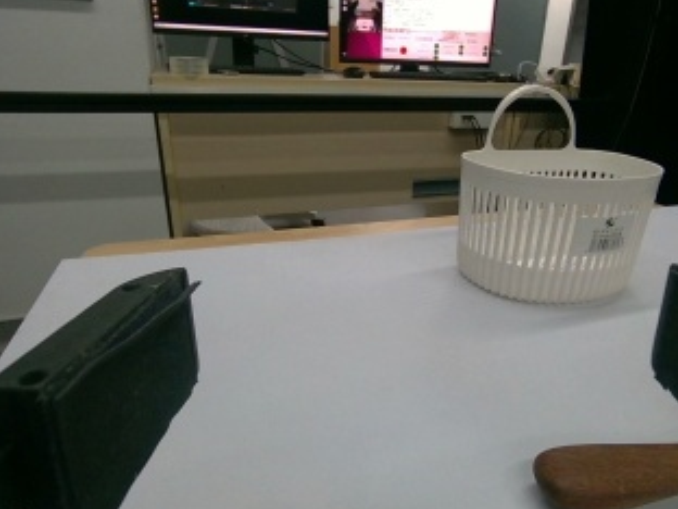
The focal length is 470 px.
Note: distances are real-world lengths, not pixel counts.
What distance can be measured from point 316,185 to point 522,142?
2.528 feet

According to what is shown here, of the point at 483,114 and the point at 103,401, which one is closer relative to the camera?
the point at 103,401

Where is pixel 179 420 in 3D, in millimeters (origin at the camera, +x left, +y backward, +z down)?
(80, -242, 83)

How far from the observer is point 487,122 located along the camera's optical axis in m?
1.58

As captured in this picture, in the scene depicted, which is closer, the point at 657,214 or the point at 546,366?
the point at 546,366

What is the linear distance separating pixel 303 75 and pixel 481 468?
1.58 m

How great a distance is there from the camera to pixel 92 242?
1.39 meters

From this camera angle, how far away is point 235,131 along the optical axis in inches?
55.59

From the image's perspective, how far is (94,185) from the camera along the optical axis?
4.393 feet

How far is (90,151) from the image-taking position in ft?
4.29

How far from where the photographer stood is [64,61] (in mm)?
1203

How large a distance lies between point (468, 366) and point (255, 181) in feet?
4.23

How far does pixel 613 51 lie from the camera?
1.22 meters

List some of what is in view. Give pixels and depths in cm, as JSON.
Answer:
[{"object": "basket", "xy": [557, 220], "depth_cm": 32.2}]

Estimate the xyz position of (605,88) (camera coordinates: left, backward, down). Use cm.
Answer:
(-74.9, -126.7, -46.8)

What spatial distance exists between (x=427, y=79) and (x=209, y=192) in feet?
3.12

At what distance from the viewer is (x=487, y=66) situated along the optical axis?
1.82 metres

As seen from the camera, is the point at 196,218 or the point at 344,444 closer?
the point at 344,444
